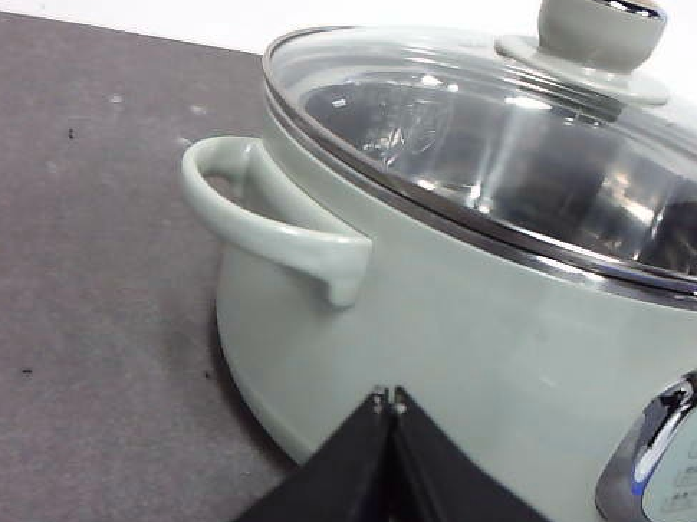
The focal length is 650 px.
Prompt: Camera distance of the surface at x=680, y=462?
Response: Roughly 203 mm.

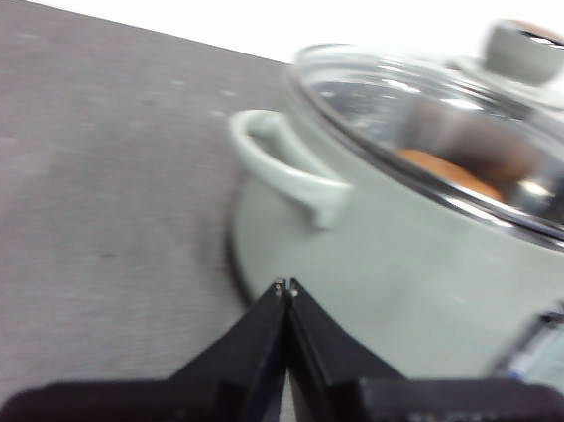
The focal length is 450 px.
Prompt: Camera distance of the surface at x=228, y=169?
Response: Roughly 421 mm.

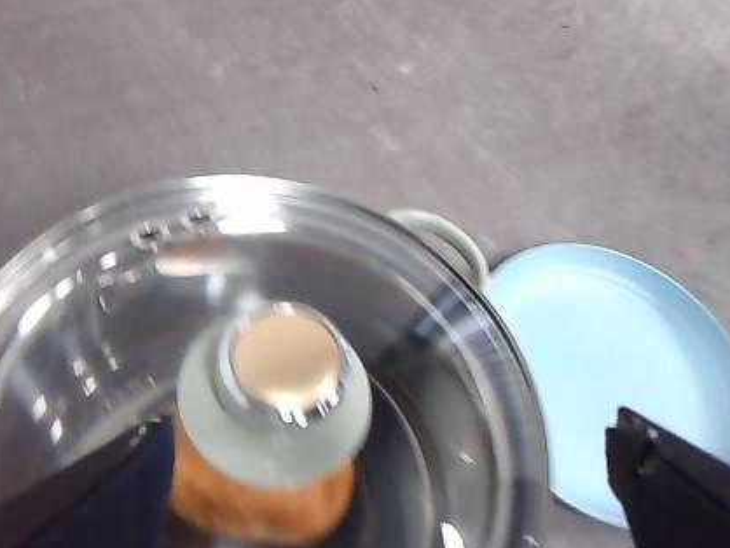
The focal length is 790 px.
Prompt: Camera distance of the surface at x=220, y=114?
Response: Roughly 594 mm.

